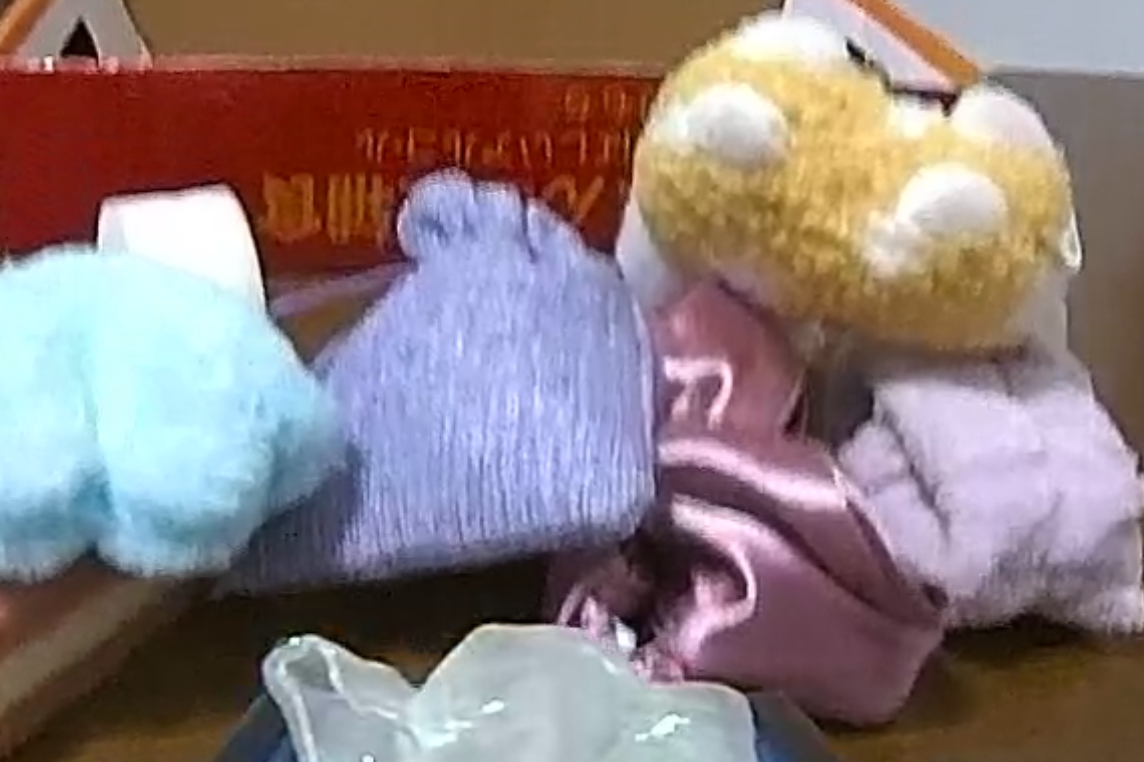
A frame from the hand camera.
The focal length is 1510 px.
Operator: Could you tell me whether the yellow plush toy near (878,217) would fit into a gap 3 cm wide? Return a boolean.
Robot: false
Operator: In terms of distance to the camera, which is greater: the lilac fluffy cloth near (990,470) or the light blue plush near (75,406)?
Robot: The lilac fluffy cloth is further away.
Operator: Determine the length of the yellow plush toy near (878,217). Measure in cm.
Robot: Estimated 9.8 cm.
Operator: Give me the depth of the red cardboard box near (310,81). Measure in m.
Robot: It's 0.439 m away.
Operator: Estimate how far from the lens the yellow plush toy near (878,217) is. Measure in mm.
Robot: It's 316 mm away.
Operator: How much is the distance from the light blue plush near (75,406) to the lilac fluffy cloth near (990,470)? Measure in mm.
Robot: Roughly 185 mm.
